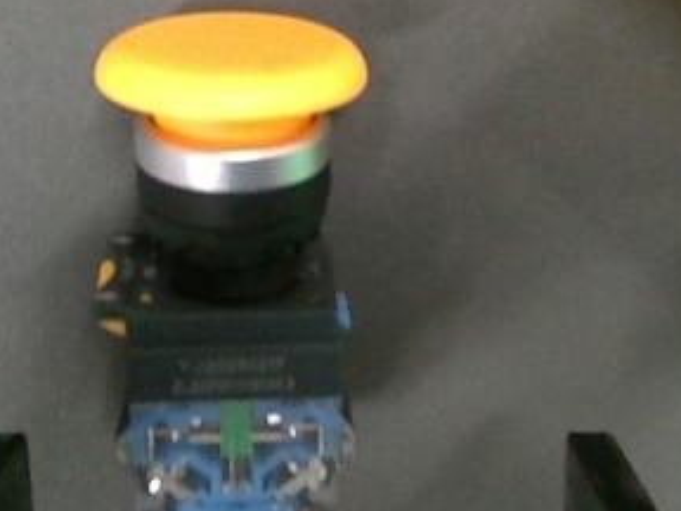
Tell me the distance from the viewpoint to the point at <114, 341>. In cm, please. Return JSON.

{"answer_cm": 17.2}

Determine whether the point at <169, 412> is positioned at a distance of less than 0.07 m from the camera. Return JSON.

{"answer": false}

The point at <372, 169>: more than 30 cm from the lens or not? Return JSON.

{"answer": false}

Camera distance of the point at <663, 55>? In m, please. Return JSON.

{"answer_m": 0.161}

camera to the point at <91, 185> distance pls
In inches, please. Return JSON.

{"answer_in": 6.2}

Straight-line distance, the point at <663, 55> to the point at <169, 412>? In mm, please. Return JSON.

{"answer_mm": 104}

